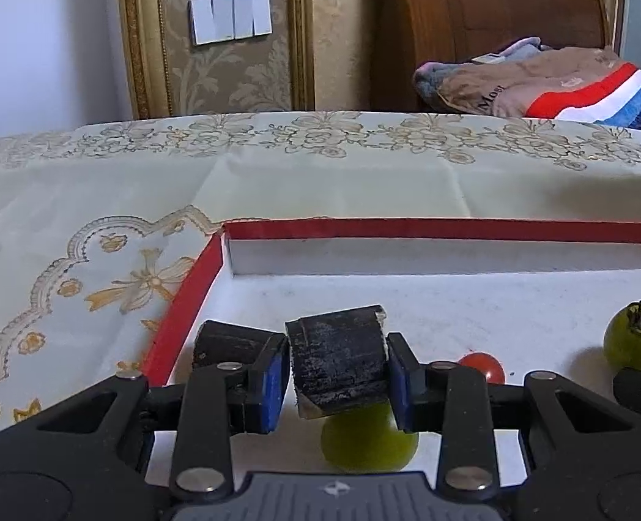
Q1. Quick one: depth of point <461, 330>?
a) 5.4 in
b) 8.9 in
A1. b) 8.9 in

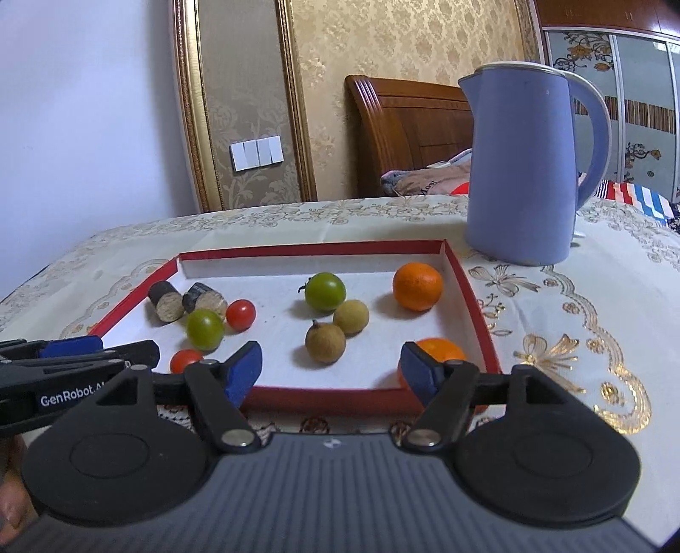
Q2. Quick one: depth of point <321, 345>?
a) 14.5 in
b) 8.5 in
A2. b) 8.5 in

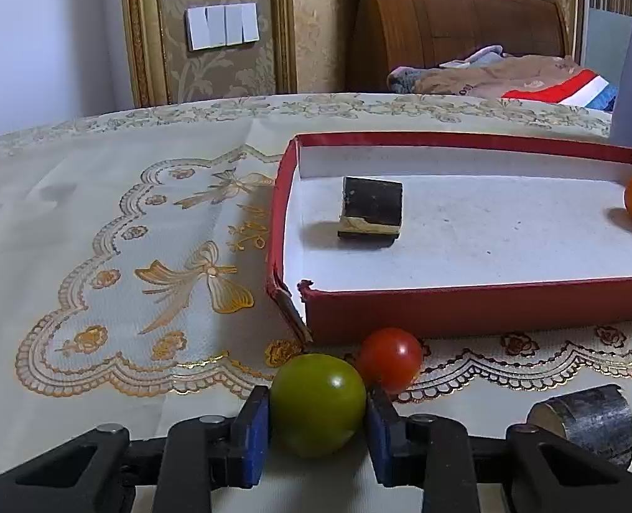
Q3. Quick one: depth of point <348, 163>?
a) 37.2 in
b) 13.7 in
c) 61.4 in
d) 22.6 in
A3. b) 13.7 in

